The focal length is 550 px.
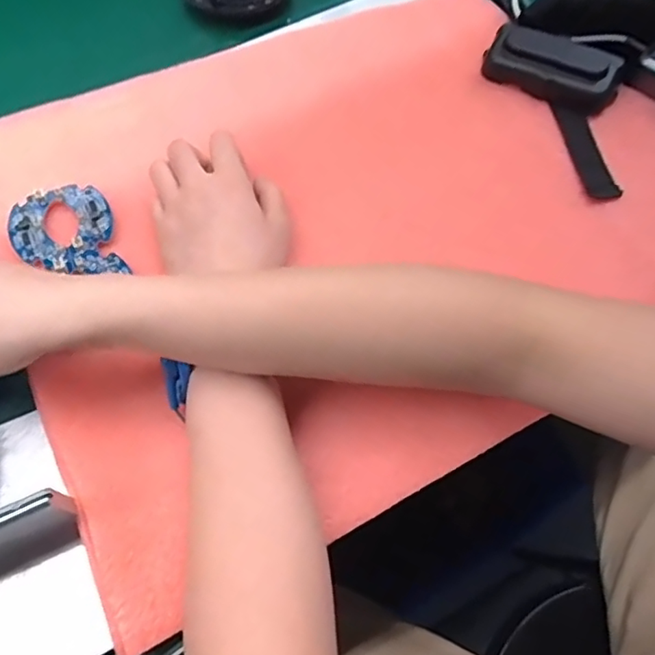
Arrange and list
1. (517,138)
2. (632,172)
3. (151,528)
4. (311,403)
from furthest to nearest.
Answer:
(517,138)
(632,172)
(311,403)
(151,528)

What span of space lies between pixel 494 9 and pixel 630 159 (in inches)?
8.31

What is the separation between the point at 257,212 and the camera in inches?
14.03

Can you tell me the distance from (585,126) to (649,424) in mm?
302

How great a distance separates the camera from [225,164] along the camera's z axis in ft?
1.199

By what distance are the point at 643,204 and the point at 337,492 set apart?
315 mm

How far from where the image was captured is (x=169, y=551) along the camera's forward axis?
0.296 m

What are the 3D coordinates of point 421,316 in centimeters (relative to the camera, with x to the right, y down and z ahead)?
(4.6, -0.5, 26.8)

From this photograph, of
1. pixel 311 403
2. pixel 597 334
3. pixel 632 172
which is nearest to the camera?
pixel 597 334

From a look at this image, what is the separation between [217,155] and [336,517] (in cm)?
24.6

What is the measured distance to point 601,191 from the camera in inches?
16.55

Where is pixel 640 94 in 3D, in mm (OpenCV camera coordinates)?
(256, -190, 449)

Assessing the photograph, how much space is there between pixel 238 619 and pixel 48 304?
0.555 feet

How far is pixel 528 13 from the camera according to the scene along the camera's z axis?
0.460 m

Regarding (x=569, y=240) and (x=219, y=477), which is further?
(x=569, y=240)

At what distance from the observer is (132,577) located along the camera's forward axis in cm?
28.3

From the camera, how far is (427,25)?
522 mm

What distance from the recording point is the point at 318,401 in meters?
0.340

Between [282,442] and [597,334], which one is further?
[282,442]

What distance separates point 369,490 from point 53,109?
1.279 ft

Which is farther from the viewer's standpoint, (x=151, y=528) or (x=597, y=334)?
(x=151, y=528)

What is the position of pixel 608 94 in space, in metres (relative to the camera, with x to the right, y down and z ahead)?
(0.226, -0.188, 0.442)

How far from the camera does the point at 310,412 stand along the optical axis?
339mm
